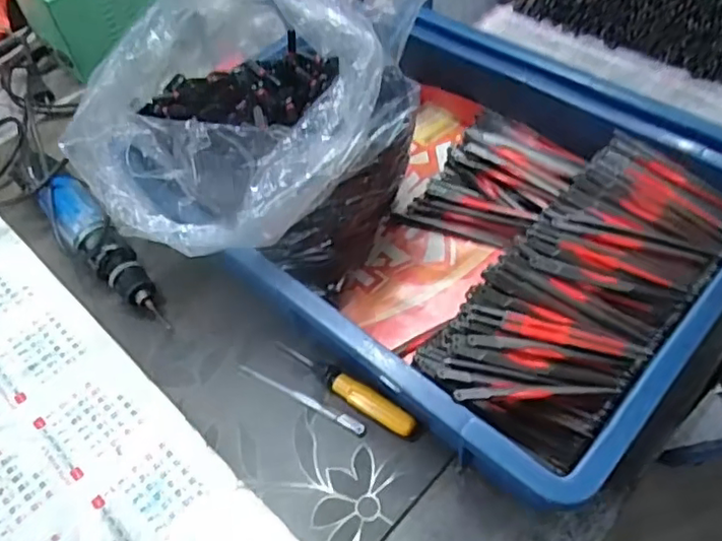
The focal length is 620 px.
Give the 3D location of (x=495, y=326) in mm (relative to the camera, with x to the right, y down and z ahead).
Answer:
(80, 33, 374)

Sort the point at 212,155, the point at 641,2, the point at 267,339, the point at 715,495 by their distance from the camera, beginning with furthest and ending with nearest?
the point at 715,495
the point at 641,2
the point at 267,339
the point at 212,155

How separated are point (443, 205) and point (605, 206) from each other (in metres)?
0.139

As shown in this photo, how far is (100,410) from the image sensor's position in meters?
0.447

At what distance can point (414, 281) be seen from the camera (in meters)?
0.492

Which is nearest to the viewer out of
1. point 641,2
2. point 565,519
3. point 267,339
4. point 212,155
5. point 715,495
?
point 565,519

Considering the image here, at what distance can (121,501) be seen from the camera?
404mm

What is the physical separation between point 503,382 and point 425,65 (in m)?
0.337

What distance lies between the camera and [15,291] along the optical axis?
520 mm

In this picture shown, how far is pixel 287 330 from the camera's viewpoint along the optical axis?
0.471 m

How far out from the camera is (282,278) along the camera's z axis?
407mm

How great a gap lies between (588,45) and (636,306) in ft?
1.249

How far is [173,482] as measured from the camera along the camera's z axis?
41.1 centimetres

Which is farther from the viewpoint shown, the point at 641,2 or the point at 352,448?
the point at 641,2

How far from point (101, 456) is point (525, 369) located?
0.948 feet

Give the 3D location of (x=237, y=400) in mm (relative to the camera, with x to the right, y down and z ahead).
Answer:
(-88, 93, 445)

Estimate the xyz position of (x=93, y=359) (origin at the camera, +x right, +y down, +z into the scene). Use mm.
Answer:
(-203, 68, 475)

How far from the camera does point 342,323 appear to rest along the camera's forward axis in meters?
0.385

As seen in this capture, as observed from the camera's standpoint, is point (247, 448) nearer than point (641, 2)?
Yes

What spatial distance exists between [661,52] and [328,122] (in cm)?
43.5

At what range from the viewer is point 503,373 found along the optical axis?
361mm

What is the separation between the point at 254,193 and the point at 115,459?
0.675 feet
